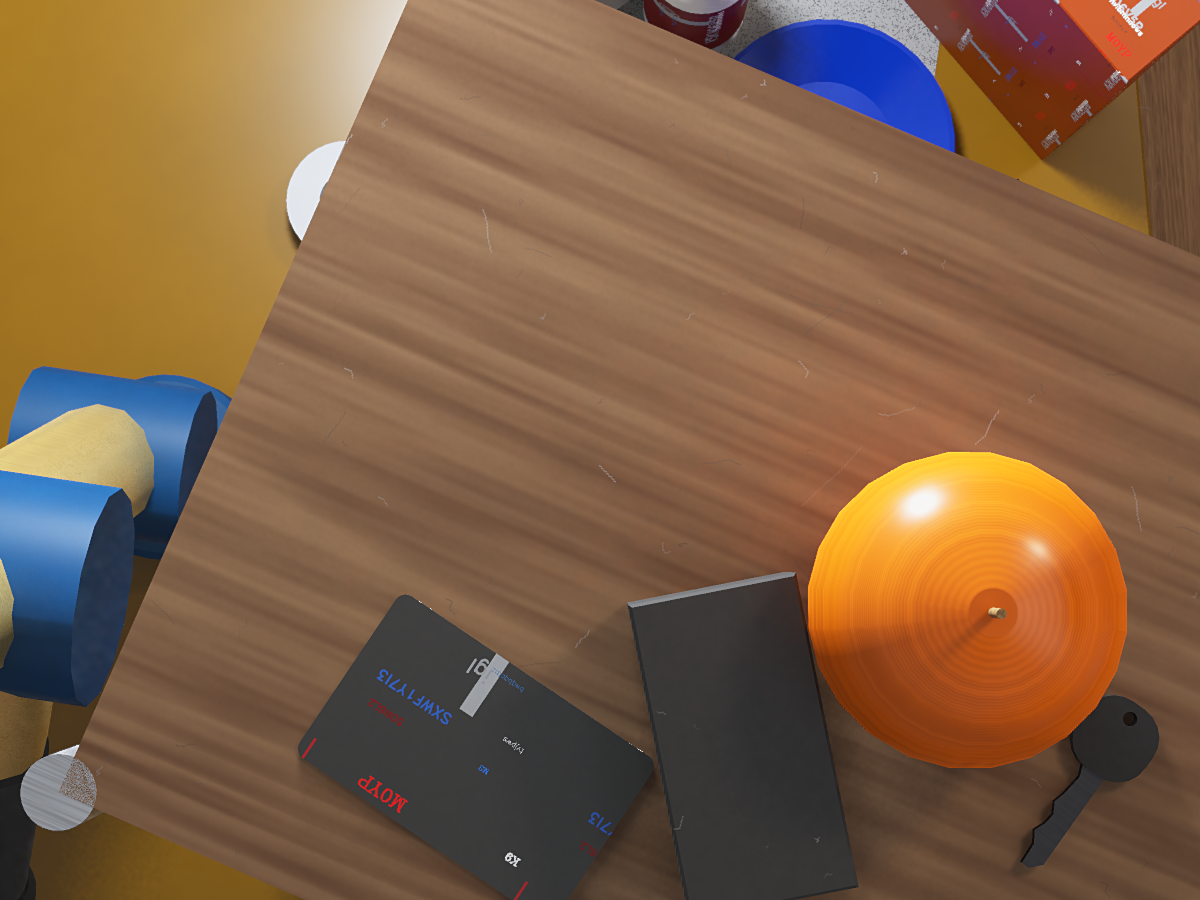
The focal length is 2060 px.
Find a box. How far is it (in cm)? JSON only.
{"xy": [742, 741], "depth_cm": 53.8}
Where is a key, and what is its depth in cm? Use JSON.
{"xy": [1098, 762], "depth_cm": 56.9}
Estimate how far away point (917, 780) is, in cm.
57.2
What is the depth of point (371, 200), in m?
0.58
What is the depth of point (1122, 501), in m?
0.58
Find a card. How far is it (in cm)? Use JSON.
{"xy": [475, 755], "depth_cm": 57.2}
